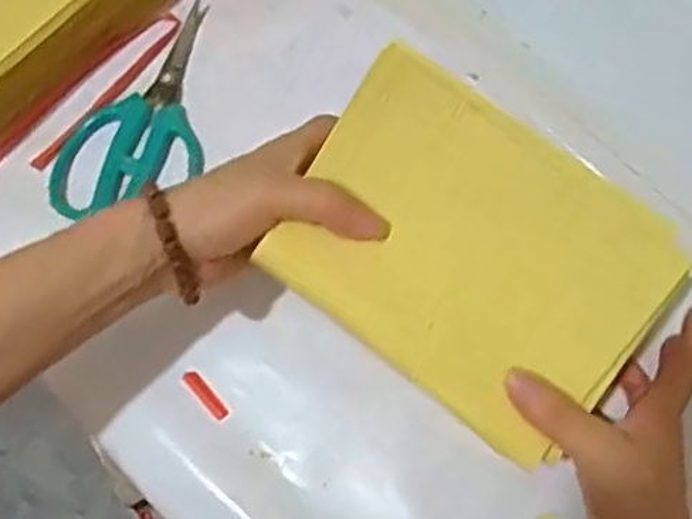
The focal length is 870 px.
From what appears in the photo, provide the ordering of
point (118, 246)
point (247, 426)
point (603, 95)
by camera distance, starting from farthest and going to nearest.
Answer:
point (603, 95)
point (247, 426)
point (118, 246)

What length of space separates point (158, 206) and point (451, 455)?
0.211 metres

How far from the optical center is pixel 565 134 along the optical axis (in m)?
0.528

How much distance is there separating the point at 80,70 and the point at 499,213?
29.2 centimetres

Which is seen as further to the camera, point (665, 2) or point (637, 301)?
point (665, 2)

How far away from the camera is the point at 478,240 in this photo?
0.396 meters

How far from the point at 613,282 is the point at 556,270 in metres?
0.026

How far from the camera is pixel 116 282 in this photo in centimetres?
38.2

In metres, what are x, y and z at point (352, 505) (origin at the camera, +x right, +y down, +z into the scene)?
(0.003, 0.132, 0.465)

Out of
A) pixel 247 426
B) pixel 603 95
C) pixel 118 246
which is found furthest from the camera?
pixel 603 95

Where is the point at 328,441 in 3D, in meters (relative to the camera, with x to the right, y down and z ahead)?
(-0.010, 0.100, 0.475)

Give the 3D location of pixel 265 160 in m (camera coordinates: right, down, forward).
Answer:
(-0.037, -0.046, 0.405)

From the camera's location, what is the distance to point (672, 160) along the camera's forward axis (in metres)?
0.531

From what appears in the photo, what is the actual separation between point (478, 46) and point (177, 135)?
0.192 meters

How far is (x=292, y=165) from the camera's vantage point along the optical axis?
0.406 meters

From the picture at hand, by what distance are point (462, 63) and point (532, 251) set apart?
0.178 metres

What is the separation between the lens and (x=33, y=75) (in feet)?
1.708

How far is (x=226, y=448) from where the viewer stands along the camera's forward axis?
472mm

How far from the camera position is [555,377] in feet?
1.301

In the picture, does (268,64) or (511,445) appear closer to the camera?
(511,445)

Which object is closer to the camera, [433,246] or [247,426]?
[433,246]

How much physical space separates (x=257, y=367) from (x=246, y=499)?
71mm

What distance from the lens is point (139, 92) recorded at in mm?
533
